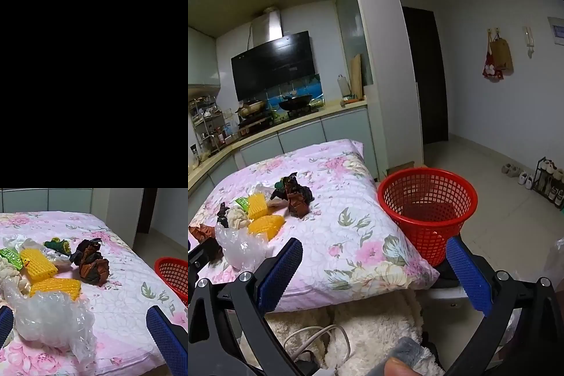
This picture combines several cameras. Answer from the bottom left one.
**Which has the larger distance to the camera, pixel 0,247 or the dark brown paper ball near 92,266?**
Farther: pixel 0,247

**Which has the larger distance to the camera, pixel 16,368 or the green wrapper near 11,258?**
Farther: the green wrapper near 11,258

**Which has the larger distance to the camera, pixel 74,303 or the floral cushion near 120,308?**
Farther: the floral cushion near 120,308

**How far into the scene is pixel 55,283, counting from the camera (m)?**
The camera is 0.279 metres from pixel 55,283.

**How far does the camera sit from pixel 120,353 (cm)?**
Estimated at 21.3 centimetres.

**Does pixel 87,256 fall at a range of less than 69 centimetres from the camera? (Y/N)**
Y

